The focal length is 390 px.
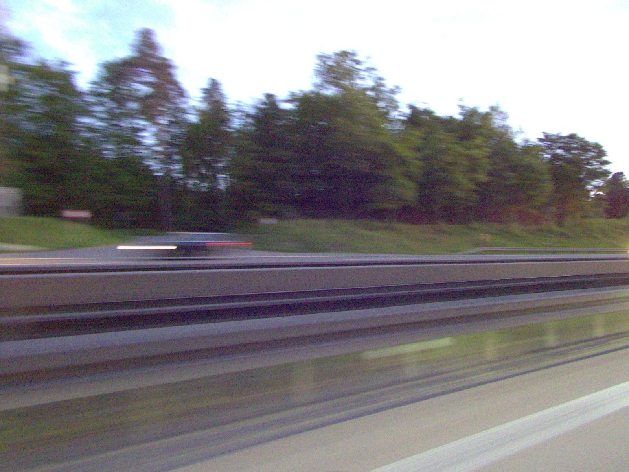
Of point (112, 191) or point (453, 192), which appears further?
point (112, 191)

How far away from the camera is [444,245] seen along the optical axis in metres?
39.1

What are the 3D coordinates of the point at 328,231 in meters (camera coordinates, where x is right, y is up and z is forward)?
(1.38, 0.44, 35.84)

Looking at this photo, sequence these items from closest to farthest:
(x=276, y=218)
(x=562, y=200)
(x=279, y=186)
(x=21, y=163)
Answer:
1. (x=276, y=218)
2. (x=279, y=186)
3. (x=21, y=163)
4. (x=562, y=200)

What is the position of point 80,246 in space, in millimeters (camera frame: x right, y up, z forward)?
(-16891, -718, 29215)

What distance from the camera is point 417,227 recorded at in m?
43.5

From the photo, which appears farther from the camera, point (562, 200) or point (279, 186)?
point (562, 200)

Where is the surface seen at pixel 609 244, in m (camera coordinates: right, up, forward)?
(42.06, -1.08, 52.57)

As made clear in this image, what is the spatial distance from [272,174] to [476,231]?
85.5 ft

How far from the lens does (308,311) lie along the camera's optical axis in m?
4.91

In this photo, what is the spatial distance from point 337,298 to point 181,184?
78325mm

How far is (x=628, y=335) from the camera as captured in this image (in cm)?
583

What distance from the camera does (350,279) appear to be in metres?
3.59

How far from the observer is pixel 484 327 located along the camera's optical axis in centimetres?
410

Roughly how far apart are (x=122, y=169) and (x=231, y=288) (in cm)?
6399

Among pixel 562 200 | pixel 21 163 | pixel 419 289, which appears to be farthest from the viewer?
pixel 562 200

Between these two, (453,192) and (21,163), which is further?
(21,163)

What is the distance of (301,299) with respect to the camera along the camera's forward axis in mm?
4883

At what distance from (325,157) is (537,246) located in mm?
25960

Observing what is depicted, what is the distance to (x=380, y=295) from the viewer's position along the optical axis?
18.4 feet

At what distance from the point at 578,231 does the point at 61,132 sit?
76.1 m

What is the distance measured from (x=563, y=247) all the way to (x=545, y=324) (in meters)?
46.1

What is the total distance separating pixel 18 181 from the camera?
44.5 meters
